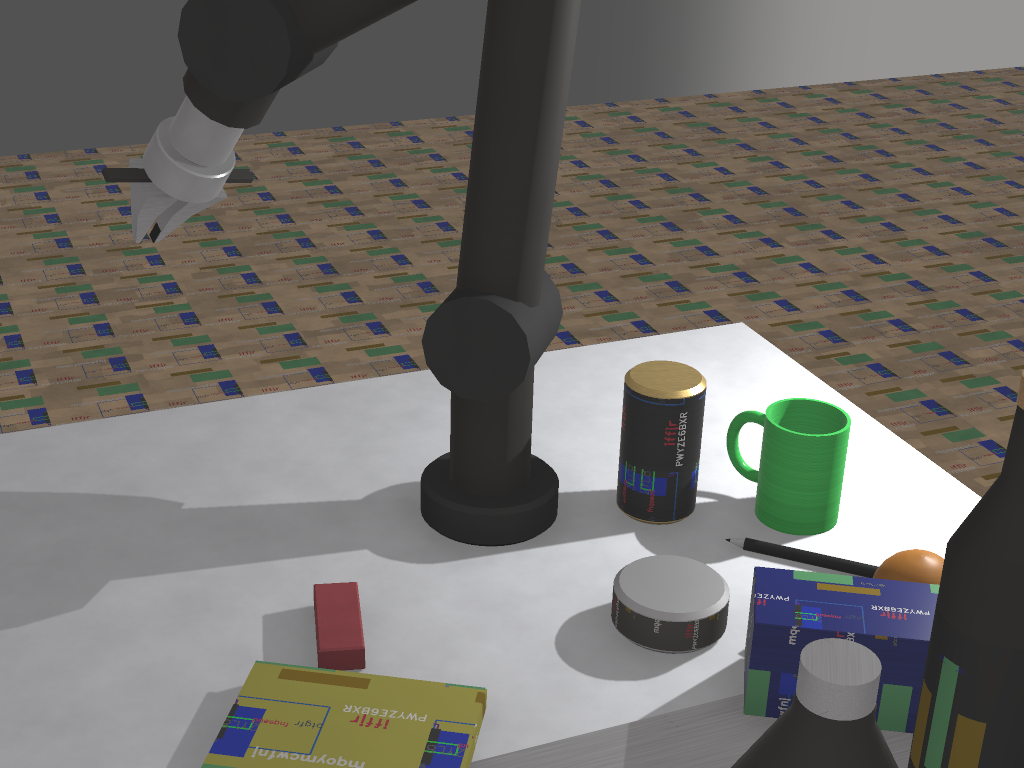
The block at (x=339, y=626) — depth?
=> roughly 1.10 m
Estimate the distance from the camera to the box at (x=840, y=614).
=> roughly 1.03 m
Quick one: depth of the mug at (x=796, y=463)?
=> roughly 1.24 m
